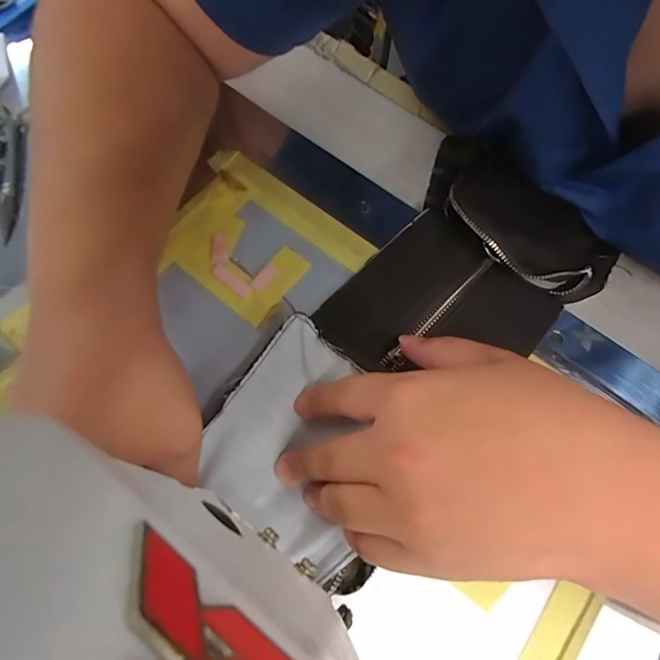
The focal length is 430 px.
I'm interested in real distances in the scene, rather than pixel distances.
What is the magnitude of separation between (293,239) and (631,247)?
22.6 cm

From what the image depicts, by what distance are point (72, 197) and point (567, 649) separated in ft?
1.14

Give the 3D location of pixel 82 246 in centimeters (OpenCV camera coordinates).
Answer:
(-11.4, -3.9, 19.8)

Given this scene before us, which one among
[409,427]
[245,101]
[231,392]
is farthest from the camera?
[245,101]

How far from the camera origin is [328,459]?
0.679ft

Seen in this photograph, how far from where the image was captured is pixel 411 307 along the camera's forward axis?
279 mm

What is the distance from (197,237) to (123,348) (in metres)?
0.13

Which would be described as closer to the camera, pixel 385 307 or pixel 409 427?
pixel 409 427

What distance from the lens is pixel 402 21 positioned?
252 millimetres

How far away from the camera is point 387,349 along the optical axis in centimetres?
27.0

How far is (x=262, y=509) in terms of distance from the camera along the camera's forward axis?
0.781 ft

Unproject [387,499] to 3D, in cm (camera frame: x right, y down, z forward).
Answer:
(2.4, 7.0, 17.7)

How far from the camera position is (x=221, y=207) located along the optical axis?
1.026ft

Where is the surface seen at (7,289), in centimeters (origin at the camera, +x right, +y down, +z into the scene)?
(-21.7, -2.8, 28.9)

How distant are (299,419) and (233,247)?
0.13 meters

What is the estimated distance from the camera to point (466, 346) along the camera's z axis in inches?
8.89

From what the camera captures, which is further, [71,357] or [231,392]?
[231,392]

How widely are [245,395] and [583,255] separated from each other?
0.826ft

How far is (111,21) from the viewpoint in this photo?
0.25m

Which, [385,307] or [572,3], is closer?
[572,3]

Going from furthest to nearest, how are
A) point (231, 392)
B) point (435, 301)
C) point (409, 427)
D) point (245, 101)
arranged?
point (245, 101)
point (435, 301)
point (231, 392)
point (409, 427)

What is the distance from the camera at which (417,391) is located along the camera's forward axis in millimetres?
182

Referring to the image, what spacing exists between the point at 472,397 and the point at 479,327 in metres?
0.10
